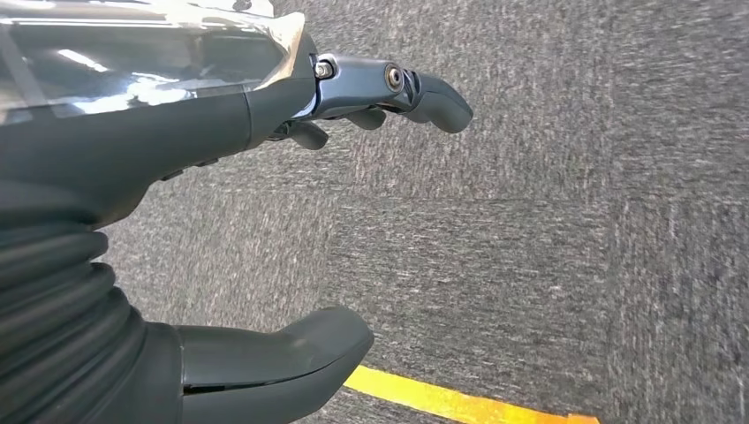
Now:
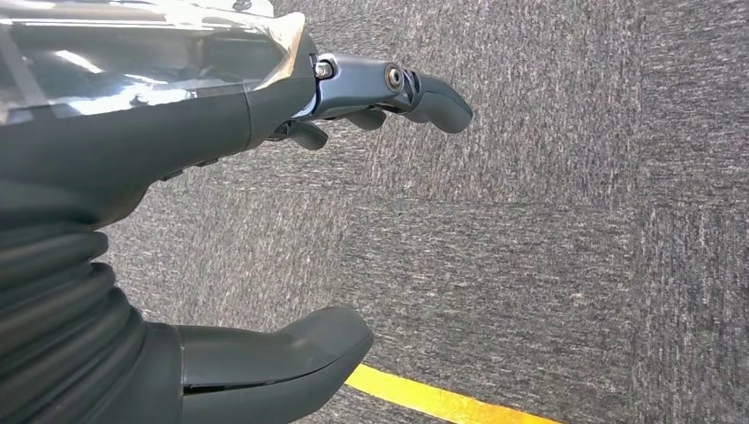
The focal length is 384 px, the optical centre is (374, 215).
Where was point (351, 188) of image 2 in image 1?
[335, 188]
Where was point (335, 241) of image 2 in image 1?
[321, 241]
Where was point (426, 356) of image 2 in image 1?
[411, 351]
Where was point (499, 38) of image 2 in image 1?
[478, 37]
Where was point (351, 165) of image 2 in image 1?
[336, 165]
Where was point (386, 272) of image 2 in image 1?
[371, 270]
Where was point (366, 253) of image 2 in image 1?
[351, 252]
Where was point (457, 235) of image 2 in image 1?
[440, 232]
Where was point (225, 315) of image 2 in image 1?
[214, 317]
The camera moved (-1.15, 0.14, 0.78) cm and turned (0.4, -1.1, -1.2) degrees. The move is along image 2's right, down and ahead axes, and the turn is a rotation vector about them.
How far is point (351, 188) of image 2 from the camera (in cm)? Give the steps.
In image 1: (335, 188)
Lens distortion: small
With the camera's turn undone = (335, 188) rotated by (-0.4, 1.1, 1.2) degrees = (343, 190)
Disparity in x = 343 − 351 = -8 px, too small to triangulate
Depth by eye ≈ 54.2 cm
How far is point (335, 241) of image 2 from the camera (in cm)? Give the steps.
In image 1: (321, 241)
Lens distortion: small
With the camera's turn undone = (321, 241) rotated by (-0.4, 1.1, 1.2) degrees = (328, 243)
Disparity in x = 328 − 335 = -7 px, too small to triangulate
Depth by eye ≈ 53.6 cm
